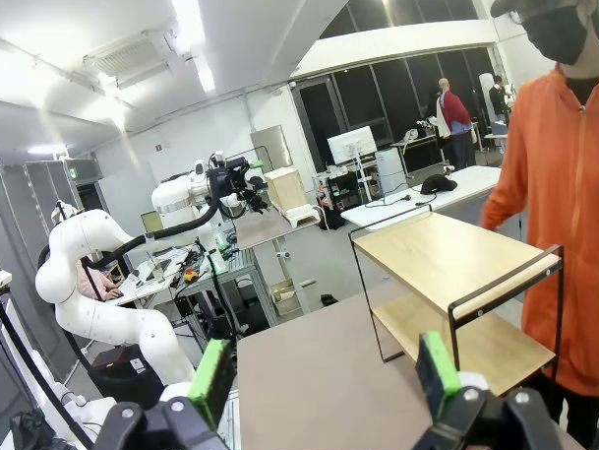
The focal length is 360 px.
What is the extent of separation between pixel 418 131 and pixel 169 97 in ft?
14.821

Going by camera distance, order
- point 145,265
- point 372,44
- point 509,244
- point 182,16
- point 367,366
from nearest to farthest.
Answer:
point 509,244 < point 367,366 < point 182,16 < point 145,265 < point 372,44

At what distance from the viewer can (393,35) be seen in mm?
5666

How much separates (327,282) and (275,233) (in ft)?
4.286

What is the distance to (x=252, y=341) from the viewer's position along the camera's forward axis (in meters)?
1.153

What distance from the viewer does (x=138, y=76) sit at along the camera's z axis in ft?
10.944

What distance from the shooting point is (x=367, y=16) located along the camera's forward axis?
5.519 m

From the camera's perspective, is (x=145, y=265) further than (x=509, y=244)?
Yes

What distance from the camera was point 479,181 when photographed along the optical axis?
6.794 feet

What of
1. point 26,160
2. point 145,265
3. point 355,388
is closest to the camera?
point 355,388

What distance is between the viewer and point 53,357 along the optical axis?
2.888 metres

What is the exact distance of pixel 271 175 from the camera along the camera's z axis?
2.625 m

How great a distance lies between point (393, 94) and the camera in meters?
6.279

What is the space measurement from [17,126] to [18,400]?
105.76 inches

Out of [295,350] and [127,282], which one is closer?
[295,350]

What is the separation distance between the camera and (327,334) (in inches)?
41.48

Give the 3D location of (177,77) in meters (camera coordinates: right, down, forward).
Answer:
(-1.506, -1.833, 3.976)

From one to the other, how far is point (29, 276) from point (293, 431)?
3.636 m

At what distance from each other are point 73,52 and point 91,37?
236mm

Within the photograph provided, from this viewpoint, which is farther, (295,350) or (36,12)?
(36,12)

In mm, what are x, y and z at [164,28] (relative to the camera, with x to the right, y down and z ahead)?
(-1136, -1670, 2543)

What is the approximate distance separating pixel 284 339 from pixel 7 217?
3.467 m

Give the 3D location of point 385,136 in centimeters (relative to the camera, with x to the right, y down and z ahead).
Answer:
(160.9, -167.7, 645.1)
